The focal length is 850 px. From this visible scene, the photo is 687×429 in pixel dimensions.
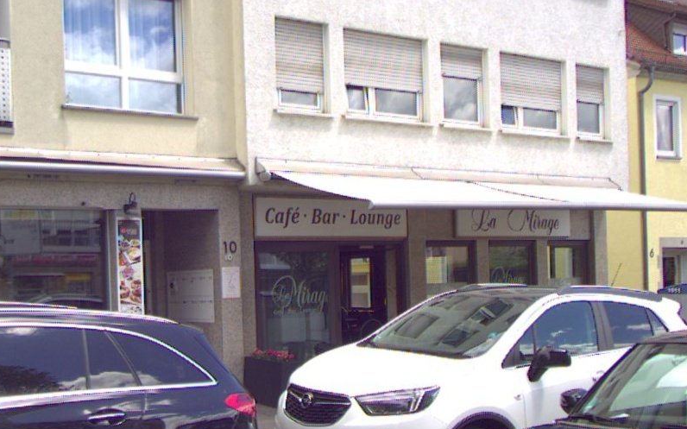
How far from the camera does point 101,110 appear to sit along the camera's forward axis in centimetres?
1075

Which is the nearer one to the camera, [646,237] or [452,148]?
[452,148]

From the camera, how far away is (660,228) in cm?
2497

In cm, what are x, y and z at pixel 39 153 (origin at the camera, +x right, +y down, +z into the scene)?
(-370, -74, 1000)

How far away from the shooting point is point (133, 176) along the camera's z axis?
11.0m

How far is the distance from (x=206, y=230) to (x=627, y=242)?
1569 centimetres

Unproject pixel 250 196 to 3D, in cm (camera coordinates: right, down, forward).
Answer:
(-138, -26, 1249)

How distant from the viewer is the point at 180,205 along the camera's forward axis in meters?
12.5

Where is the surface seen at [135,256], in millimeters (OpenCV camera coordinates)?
(-2736, 515, 10901)

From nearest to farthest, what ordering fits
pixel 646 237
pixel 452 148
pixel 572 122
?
pixel 452 148, pixel 572 122, pixel 646 237

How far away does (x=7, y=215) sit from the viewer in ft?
81.5

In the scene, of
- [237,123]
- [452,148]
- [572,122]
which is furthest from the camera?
[572,122]

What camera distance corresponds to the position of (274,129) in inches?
481

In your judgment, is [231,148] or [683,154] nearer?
[231,148]

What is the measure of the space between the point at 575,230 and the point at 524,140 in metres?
2.69

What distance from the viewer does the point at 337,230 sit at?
531 inches

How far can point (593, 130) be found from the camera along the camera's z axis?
17.1m

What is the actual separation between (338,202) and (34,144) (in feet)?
16.6

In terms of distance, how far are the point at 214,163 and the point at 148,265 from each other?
2352mm

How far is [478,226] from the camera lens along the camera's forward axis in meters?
15.5

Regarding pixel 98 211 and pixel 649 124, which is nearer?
pixel 98 211

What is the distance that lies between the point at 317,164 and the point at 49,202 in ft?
12.9

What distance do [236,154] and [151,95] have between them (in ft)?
4.63
